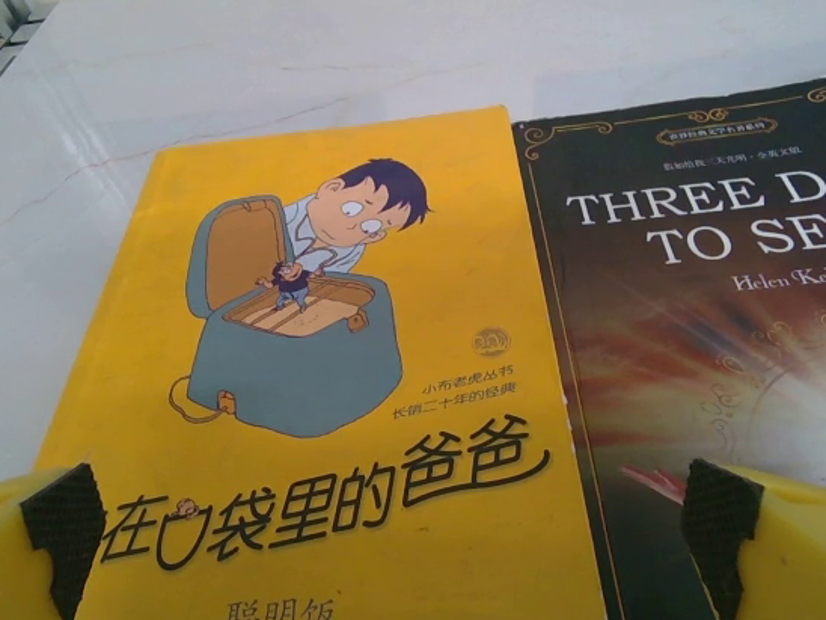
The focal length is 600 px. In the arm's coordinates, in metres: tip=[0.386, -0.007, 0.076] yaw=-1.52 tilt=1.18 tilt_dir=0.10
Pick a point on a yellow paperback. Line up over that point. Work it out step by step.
Yellow paperback: at (335, 415)
Where the gripper would land: (414, 572)
Gap right in the picture ≈ -0.019 m
Gap up in the picture ≈ 0.039 m
Picture right, in the arm's axes = (cos(yaw), sin(yaw)) = (cos(-1.52), sin(-1.52)) = (0.051, -0.999)
Picture up, in the arm's axes = (-sin(yaw), cos(yaw)) = (0.999, 0.051)
Move = gap right · picture right + gap up · picture up = -0.019 · (0.051, -0.999) + 0.039 · (0.999, 0.051) = (0.038, 0.021) m
Goal = tip + move = (0.386, -0.007) + (0.038, 0.021) = (0.424, 0.014) m
Length of the move = √(0.038² + 0.021²) = 0.043 m
Lined up to begin with (within 0.02 m)? 0.043 ≥ 0.02, so no
